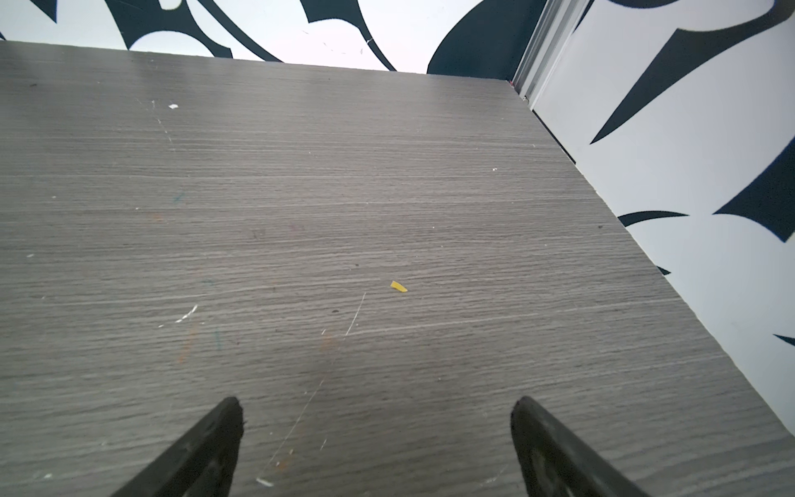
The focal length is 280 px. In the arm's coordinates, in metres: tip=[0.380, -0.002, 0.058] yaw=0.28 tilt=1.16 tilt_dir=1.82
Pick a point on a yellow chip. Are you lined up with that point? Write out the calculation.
Yellow chip: at (398, 286)
Going straight down, the gripper lands at: (367, 435)
Offset right in the image ≈ 0.019 m
Offset up in the image ≈ 0.078 m
Image right, in the arm's axes = (cos(yaw), sin(yaw)) = (cos(0.28), sin(0.28)) = (0.961, 0.276)
Image up, in the arm's axes = (-sin(yaw), cos(yaw)) = (-0.276, 0.961)
Move = offset right · image right + offset up · image up = 0.019 · (0.961, 0.276) + 0.078 · (-0.276, 0.961) = (-0.003, 0.080) m
Target = tip + move = (0.380, -0.002) + (-0.003, 0.080) = (0.377, 0.078) m
Length of the move = √((-0.003)² + 0.080²) = 0.080 m
Lined up (within 0.02 m)? 0.080 ≥ 0.02, so no
